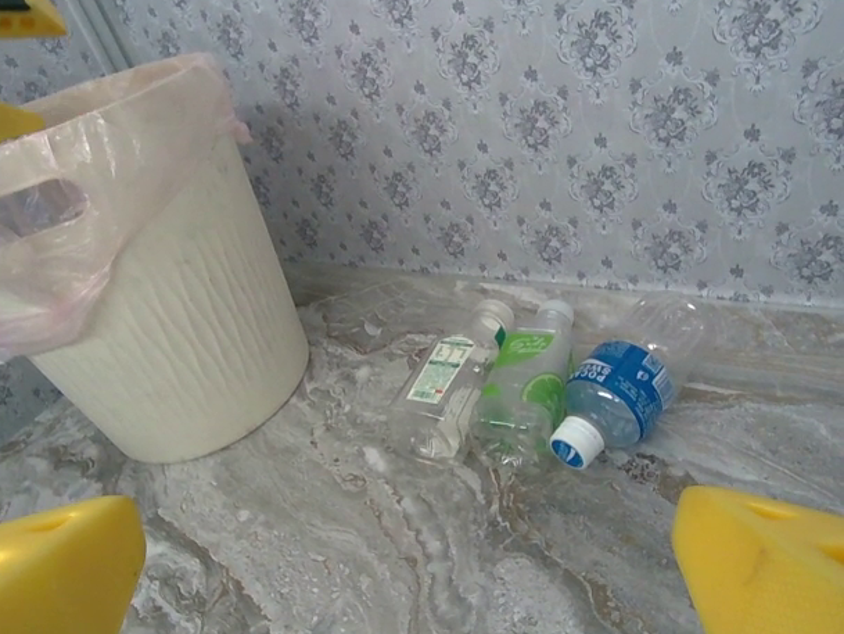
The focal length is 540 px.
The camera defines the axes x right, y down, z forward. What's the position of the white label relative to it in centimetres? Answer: (3.9, 3.2, 43.4)
